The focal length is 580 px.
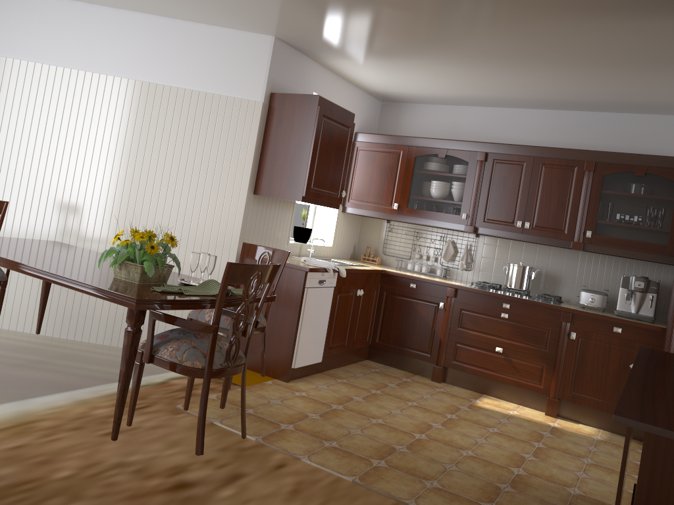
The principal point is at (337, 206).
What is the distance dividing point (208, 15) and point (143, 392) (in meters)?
2.55

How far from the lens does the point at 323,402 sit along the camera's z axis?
12.2ft

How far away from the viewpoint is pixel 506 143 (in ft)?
17.4

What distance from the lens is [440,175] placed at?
16.7 feet

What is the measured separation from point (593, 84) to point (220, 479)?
356 cm

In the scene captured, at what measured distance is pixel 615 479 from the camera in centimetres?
324

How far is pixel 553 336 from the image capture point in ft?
14.4

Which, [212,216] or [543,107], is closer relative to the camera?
[212,216]

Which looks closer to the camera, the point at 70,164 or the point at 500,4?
the point at 500,4

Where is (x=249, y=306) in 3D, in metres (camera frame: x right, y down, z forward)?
(-0.36, 0.41, 2.36)

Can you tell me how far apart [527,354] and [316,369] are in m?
1.61

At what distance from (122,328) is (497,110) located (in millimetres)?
3699

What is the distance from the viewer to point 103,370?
3652mm

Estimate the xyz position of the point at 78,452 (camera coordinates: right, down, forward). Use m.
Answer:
(-1.11, 1.06, 2.50)

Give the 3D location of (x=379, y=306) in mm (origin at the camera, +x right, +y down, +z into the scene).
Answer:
(372, 878, 5100)

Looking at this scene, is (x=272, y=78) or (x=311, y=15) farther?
(x=272, y=78)

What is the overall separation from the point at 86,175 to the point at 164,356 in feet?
7.87

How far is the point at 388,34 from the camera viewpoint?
387 cm

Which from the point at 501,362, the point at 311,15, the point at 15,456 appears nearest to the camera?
the point at 15,456

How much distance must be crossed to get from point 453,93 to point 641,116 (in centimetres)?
154

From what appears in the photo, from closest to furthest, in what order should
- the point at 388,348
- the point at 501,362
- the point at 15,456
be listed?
the point at 15,456 → the point at 501,362 → the point at 388,348

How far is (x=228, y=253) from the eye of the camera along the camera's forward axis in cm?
428

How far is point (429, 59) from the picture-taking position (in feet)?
14.0
